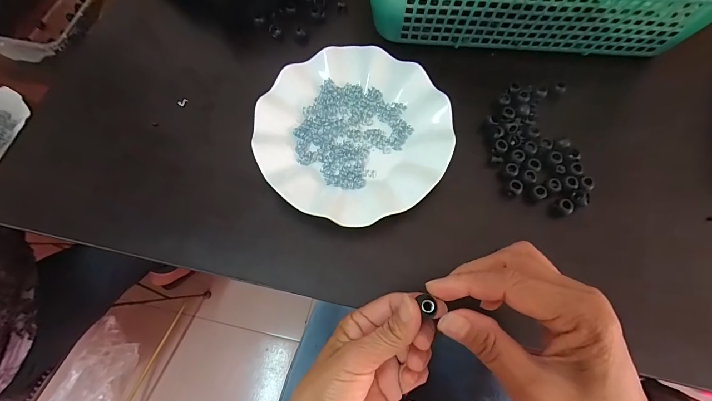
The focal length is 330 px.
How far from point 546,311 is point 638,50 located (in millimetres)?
343

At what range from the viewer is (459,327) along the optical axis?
18.7 centimetres

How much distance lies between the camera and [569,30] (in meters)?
0.328

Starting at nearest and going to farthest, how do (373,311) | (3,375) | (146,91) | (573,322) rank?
(573,322) → (373,311) → (146,91) → (3,375)

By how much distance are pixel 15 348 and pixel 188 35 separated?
573 mm

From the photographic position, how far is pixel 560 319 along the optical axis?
169 mm

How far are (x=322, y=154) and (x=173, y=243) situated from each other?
16.6 cm

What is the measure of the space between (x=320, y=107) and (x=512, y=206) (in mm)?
213

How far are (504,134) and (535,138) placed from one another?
0.107 feet

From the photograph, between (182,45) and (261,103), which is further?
(182,45)

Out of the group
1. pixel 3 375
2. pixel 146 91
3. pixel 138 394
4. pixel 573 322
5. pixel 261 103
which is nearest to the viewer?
pixel 573 322

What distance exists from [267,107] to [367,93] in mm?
102

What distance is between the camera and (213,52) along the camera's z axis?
0.378m

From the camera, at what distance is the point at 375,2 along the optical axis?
33.6 cm

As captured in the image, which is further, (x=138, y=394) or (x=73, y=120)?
(x=138, y=394)

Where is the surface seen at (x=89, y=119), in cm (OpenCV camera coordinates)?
(-26.8, -8.2, 33.2)

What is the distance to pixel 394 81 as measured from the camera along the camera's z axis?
337mm

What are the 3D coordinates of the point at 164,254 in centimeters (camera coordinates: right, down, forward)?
(-18.2, 5.2, 31.4)

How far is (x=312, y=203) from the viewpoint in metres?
0.291

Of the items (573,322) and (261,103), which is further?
(261,103)

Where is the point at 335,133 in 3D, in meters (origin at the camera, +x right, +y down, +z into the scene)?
(-0.020, -0.066, 0.326)

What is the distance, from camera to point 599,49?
1.146 ft

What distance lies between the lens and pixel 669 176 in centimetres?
31.7
